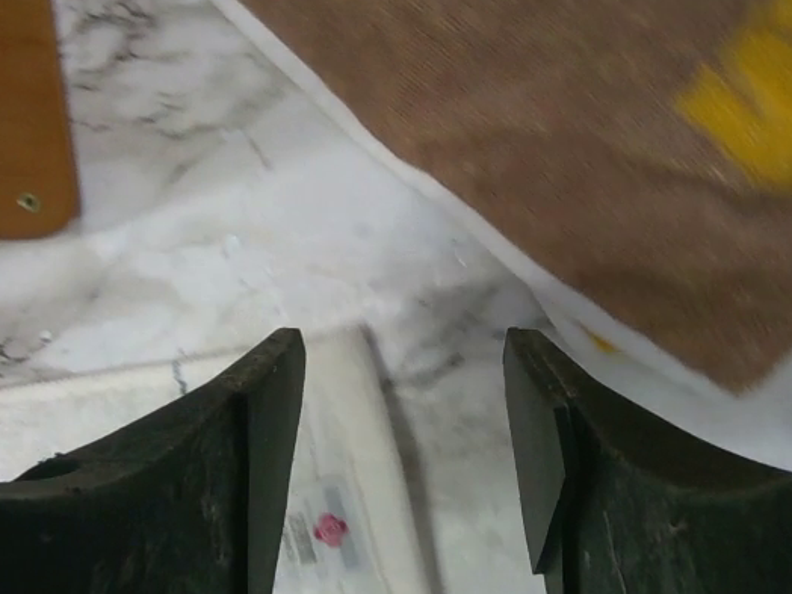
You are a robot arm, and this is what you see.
How far from the tips of my gripper is the brown towel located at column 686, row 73?
Options: 8.8 centimeters | 13.9 centimeters | 22.0 centimeters
8.8 centimeters
